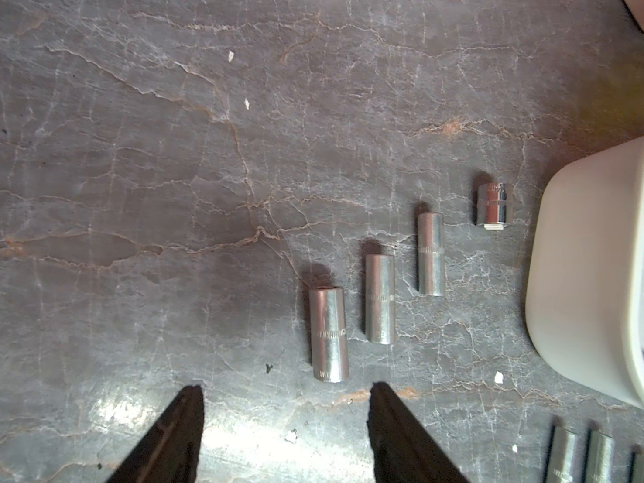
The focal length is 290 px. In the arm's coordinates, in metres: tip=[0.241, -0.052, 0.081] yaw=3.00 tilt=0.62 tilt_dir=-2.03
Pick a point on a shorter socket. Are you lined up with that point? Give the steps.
Shorter socket: pixel (379, 292)
Spot straight below the gripper: (257, 342)
Error right in the image ≈ 0.069 m
Error up in the image ≈ 0.026 m
Image right, in the arm's axes = (cos(yaw), sin(yaw)) = (cos(3.00), sin(3.00)) = (-0.990, 0.141)
Image up, in the arm's axes = (-sin(yaw), cos(yaw)) = (-0.141, -0.990)
Move = error right · image right + error up · image up = 0.069 · (-0.990, 0.141) + 0.026 · (-0.141, -0.990) = (-0.072, -0.016) m
New position = tip + move = (0.241, -0.052) + (-0.072, -0.016) = (0.169, -0.068) m
Distance to move = √((-0.072)² + (-0.016)²) = 0.074 m
Lined up (within 0.02 m)? 0.074 ≥ 0.02, so no
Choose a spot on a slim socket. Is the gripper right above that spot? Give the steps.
Slim socket: pixel (432, 229)
Spot straight below the gripper: (257, 342)
Error right in the image ≈ 0.106 m
Error up in the image ≈ 0.062 m
Image right, in the arm's axes = (cos(yaw), sin(yaw)) = (cos(3.00), sin(3.00)) = (-0.990, 0.141)
Image up, in the arm's axes = (-sin(yaw), cos(yaw)) = (-0.141, -0.990)
Move = error right · image right + error up · image up = 0.106 · (-0.990, 0.141) + 0.062 · (-0.141, -0.990) = (-0.114, -0.046) m
New position = tip + move = (0.241, -0.052) + (-0.114, -0.046) = (0.127, -0.098) m
Distance to move = √((-0.114)² + (-0.046)²) = 0.123 m
Lined up (within 0.02 m)? 0.123 ≥ 0.02, so no
